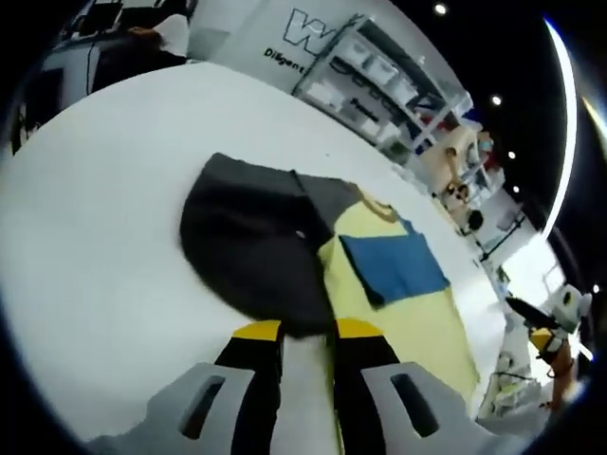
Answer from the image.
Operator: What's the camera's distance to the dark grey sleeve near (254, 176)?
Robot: 20.8 cm
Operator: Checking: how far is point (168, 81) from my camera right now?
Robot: 26.8 cm
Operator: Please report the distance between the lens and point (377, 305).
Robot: 18.7 cm
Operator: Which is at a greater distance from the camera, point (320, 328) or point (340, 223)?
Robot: point (340, 223)
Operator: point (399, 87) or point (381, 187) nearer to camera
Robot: point (381, 187)
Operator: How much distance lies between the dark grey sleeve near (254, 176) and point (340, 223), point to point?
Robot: 11.7 cm
